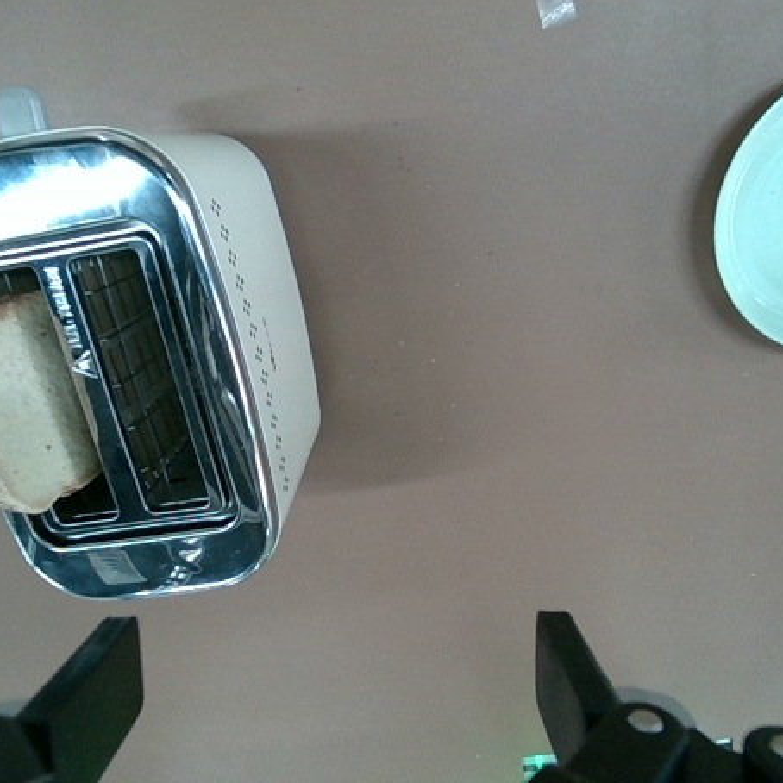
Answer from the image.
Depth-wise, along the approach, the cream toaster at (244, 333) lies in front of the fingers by eighteen centimetres.
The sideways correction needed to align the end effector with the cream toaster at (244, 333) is six centimetres to the left.
